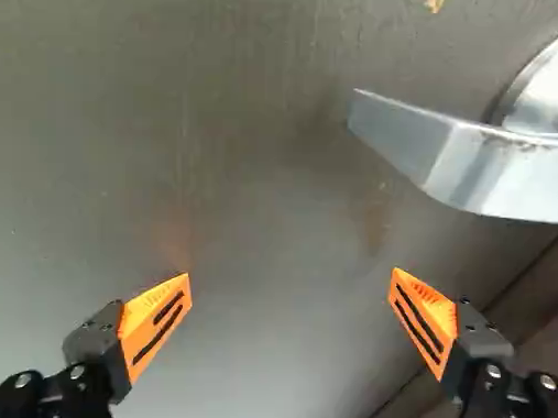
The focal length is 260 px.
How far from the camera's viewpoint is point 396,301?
0.559 feet

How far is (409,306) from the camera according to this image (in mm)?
152

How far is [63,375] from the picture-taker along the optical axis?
0.100 m

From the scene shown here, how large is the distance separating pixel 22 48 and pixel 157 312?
5.15 inches

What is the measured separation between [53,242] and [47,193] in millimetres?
34

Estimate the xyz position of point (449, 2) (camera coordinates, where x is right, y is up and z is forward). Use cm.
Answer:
(7.2, 8.8, 11.0)

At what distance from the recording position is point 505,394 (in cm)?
9.1

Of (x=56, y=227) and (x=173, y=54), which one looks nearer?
(x=173, y=54)

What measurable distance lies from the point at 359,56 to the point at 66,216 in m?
0.168

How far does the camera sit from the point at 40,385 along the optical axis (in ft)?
0.323

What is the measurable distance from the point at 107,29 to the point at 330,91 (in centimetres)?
9.4

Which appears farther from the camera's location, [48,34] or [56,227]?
[56,227]

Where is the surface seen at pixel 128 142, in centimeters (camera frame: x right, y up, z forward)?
(-7.1, 3.1, 12.7)

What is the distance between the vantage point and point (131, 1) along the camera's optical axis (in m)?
0.100

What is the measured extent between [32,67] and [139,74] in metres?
0.040

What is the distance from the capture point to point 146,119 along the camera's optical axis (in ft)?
0.400

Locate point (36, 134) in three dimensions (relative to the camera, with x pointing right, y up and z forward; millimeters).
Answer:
(-109, 33, 120)

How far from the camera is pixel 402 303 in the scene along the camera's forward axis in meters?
0.161

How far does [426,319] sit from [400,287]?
0.107 feet

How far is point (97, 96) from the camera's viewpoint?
0.377 feet

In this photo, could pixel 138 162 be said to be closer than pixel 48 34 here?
No
